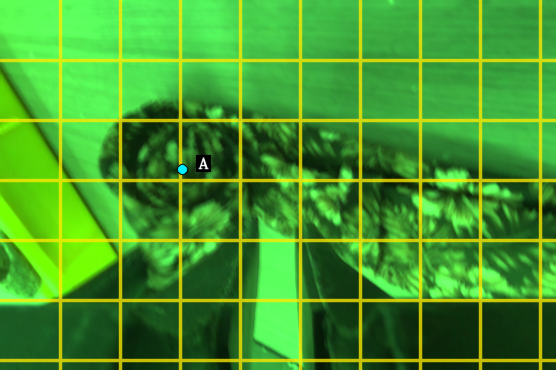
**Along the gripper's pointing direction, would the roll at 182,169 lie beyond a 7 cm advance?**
No

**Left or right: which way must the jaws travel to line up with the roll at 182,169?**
Left

